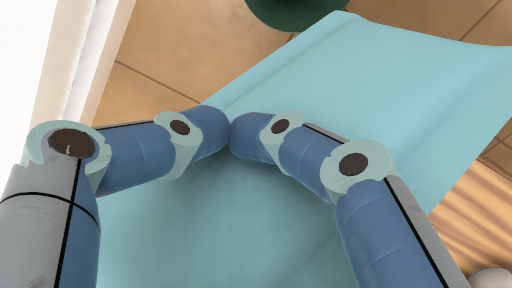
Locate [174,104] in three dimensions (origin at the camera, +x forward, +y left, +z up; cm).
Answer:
(117.8, 29.0, 14.0)

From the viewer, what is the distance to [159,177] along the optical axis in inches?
3.89

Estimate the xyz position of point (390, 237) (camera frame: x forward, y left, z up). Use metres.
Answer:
(0.062, -0.025, -0.018)

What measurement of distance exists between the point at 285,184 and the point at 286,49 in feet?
0.390

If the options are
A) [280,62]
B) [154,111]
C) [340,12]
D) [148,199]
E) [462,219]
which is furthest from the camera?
[154,111]

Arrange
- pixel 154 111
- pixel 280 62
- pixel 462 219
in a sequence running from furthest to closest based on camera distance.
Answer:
pixel 154 111, pixel 462 219, pixel 280 62

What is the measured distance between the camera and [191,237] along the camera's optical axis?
0.375ft

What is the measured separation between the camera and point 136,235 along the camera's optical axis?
0.122 m

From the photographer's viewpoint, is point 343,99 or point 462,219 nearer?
point 343,99

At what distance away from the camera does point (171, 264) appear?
0.363 ft

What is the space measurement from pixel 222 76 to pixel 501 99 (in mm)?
1013

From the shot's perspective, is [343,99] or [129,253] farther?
[343,99]

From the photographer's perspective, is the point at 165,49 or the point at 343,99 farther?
the point at 165,49

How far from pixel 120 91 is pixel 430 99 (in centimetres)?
115.9

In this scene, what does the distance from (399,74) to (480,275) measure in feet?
1.455

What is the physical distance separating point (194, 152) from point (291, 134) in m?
0.031

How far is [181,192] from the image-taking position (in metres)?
0.127

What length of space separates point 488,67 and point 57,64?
0.518 m

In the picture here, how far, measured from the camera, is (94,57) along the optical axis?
61.1 centimetres

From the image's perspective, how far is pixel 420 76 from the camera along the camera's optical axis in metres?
0.147

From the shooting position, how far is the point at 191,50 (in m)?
1.056

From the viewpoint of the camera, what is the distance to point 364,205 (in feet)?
0.231

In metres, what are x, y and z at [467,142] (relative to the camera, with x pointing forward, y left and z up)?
(0.130, -0.083, 0.001)
